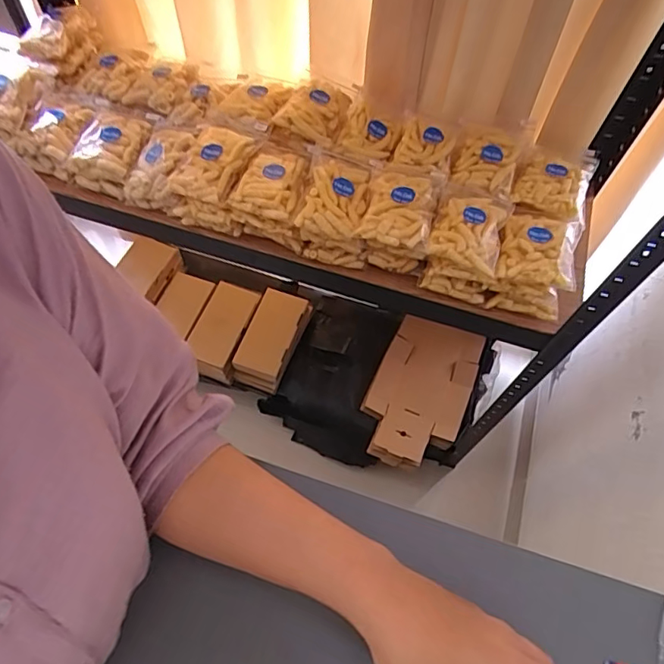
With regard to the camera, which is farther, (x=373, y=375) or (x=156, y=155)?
(x=373, y=375)

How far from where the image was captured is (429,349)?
4.078ft

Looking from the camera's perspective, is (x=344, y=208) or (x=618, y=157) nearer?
(x=344, y=208)

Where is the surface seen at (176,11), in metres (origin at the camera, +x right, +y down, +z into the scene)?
(-0.256, -0.527, 0.853)

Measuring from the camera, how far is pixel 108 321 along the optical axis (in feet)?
0.93

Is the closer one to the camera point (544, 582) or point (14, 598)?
point (14, 598)

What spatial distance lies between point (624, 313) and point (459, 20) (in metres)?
0.57

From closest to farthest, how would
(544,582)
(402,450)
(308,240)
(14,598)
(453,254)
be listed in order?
(14,598) → (544,582) → (453,254) → (308,240) → (402,450)

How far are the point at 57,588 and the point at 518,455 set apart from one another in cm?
121.6

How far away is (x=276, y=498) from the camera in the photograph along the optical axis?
311 millimetres

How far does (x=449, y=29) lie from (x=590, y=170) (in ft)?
1.12

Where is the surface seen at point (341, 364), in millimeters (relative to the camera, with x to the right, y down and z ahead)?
(23, 78, 1235)

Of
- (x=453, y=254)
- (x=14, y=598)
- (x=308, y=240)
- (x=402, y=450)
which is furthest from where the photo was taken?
(x=402, y=450)

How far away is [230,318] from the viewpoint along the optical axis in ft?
3.93

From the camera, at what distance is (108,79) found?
797 millimetres

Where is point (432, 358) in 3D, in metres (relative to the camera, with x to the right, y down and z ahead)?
(0.240, 0.064, 1.238)

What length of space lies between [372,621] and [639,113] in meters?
0.76

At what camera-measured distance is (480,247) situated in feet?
2.04

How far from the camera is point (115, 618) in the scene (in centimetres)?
29.0

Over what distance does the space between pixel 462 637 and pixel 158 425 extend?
209mm

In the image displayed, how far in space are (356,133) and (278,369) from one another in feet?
1.92

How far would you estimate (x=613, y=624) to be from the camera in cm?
33.7

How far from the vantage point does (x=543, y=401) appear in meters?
1.23
